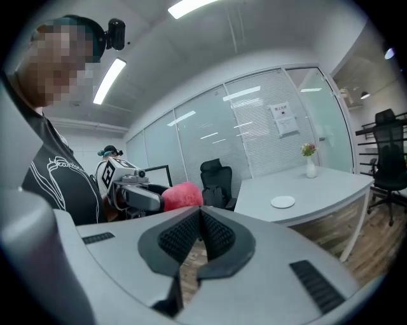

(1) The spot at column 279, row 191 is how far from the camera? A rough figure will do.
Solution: The spot at column 279, row 191 appears at a camera distance of 2 ft.
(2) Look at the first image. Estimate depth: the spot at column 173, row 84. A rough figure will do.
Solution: The spot at column 173, row 84 sits 6 ft from the camera.
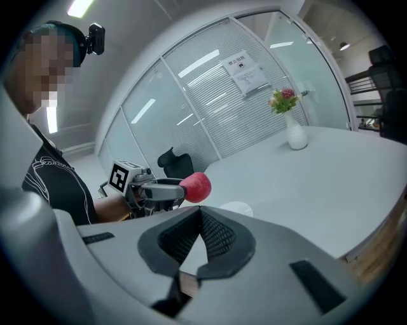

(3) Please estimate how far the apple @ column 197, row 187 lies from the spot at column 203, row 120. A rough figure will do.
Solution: The actual distance between the apple @ column 197, row 187 and the spot at column 203, row 120 is close to 3 ft.
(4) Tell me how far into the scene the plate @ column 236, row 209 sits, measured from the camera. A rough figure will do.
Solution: The distance from the camera to the plate @ column 236, row 209 is 1 ft.
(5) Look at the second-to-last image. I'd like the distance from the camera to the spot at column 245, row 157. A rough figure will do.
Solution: Along the camera's viewing axis, the spot at column 245, row 157 is 5 ft out.
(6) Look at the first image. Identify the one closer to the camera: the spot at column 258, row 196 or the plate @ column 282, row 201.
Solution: Weighing the spot at column 258, row 196 against the plate @ column 282, row 201 for camera distance, the nearer is the plate @ column 282, row 201.
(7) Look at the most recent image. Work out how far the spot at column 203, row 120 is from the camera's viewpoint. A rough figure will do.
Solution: The distance from the camera to the spot at column 203, row 120 comes out to 4 ft.
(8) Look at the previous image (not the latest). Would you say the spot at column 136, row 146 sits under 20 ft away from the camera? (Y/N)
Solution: Y
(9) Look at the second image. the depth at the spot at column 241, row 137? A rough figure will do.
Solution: As far as I can tell, the spot at column 241, row 137 is 3 ft from the camera.
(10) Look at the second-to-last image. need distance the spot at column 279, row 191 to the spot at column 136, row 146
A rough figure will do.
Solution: Between the spot at column 279, row 191 and the spot at column 136, row 146, the distance is 11 ft.
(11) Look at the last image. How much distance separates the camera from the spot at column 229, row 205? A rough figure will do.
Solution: The depth at the spot at column 229, row 205 is 1 ft.
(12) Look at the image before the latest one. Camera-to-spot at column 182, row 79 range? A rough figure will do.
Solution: From where the picture was taken, the spot at column 182, row 79 is about 6 ft away.
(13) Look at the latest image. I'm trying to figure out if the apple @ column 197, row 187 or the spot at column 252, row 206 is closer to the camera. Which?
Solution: Measured from the camera, the closer of the apple @ column 197, row 187 and the spot at column 252, row 206 is the apple @ column 197, row 187.
